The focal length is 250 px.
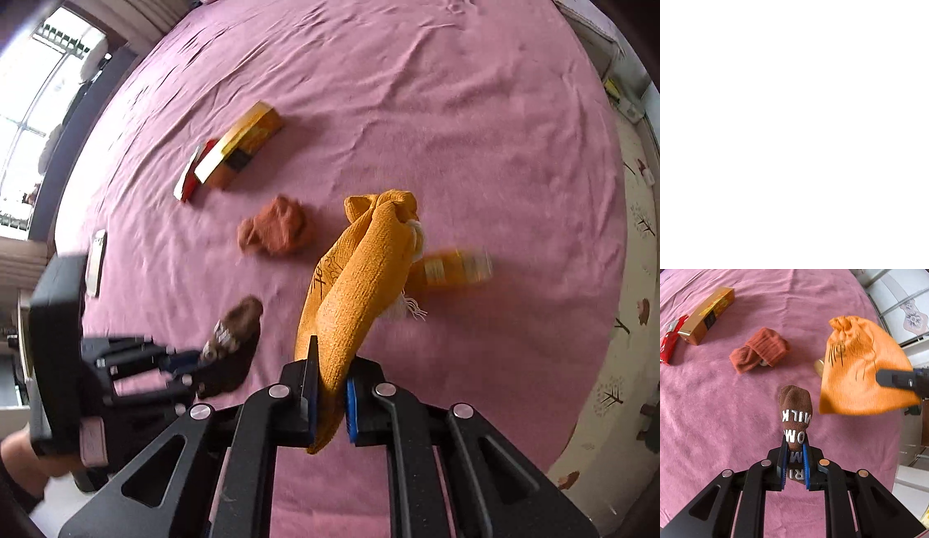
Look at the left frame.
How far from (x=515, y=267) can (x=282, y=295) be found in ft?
0.745

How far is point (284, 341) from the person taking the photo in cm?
24.1

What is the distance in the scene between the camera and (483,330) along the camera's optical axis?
0.627 feet

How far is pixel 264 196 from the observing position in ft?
0.894

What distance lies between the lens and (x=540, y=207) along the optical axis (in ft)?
0.594

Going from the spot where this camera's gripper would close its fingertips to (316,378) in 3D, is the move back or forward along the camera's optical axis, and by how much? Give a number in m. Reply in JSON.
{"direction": "back", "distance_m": 0.050}

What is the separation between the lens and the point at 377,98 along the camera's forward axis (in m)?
0.243

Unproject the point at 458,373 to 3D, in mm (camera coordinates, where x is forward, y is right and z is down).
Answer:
(193, 115, 85)

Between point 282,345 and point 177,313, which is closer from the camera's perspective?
point 282,345

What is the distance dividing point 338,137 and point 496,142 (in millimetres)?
175

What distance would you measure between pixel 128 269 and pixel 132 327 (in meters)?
0.106

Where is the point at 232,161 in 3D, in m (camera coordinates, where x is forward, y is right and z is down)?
(0.270, -0.118, -0.141)

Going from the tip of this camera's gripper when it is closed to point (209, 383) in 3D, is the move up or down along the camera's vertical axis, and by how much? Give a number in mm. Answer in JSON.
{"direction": "down", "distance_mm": 43}

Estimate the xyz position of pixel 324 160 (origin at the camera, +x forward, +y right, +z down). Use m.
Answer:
(0.253, -0.004, -0.126)

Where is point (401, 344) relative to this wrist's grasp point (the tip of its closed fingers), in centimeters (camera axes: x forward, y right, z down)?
(8.2, 6.2, 2.1)

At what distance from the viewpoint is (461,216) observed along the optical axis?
0.206 meters

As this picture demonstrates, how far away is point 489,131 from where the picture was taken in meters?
0.201

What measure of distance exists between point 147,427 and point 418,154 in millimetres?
316

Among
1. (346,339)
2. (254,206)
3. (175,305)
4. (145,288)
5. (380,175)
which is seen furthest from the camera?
(145,288)

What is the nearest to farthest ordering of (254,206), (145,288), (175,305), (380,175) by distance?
(380,175)
(254,206)
(175,305)
(145,288)

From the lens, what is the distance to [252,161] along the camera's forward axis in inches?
11.31

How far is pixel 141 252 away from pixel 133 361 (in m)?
0.281

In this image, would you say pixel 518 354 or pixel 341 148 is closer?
pixel 518 354

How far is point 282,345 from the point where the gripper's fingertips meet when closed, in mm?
125

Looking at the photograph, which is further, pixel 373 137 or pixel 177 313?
pixel 177 313

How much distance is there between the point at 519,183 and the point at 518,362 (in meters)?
0.176

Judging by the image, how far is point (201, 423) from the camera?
0.173 ft
